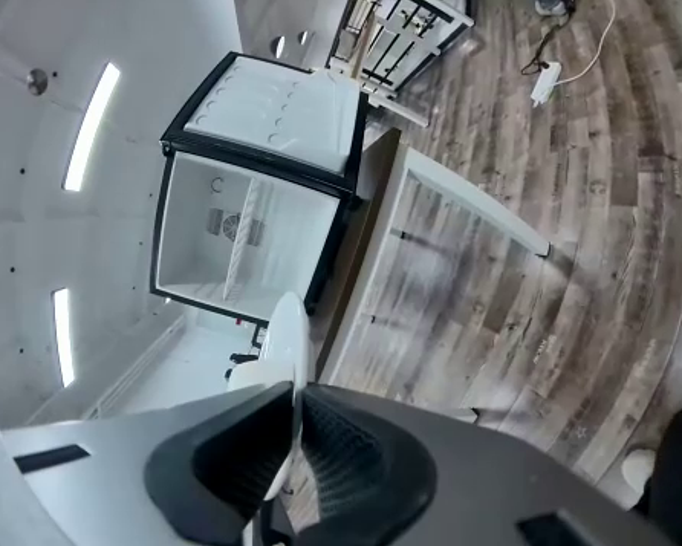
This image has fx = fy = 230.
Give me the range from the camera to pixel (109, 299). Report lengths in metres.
About 2.978 metres from the camera.

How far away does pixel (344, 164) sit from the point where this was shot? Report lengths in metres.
The camera is 0.513 metres from pixel (344, 164).

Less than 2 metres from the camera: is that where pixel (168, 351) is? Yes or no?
No

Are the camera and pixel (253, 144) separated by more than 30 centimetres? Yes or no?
Yes

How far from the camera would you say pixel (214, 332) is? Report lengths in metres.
That's 4.737 metres.

